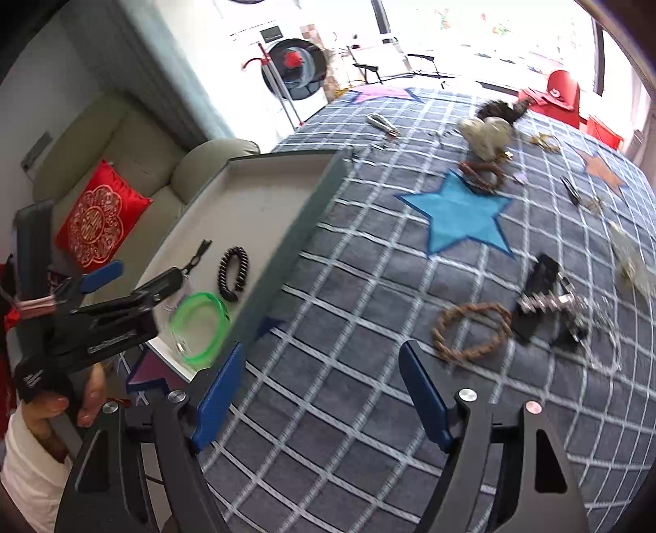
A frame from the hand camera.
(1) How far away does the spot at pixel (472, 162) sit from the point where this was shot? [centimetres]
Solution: 23.5
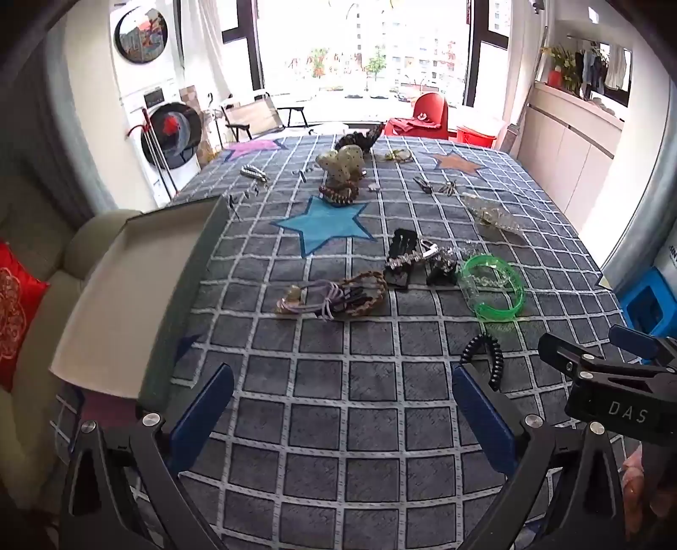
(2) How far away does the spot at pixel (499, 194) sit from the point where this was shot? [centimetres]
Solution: 37.9
